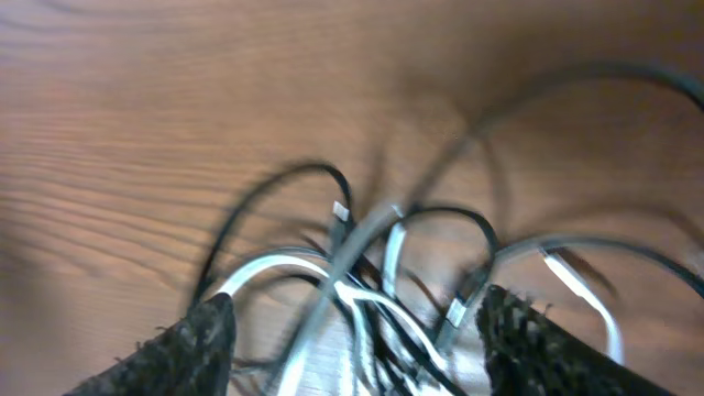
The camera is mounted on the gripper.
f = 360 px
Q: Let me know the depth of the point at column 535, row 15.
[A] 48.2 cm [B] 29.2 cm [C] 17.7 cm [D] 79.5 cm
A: C
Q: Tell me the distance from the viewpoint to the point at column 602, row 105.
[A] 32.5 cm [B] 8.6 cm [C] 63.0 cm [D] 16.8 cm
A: D
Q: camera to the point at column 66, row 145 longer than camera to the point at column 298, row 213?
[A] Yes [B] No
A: A
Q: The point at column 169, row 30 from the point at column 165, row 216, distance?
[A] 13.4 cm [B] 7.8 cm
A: A
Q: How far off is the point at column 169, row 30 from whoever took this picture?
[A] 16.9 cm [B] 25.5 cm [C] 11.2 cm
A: B
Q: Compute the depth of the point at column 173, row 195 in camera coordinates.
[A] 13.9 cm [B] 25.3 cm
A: B
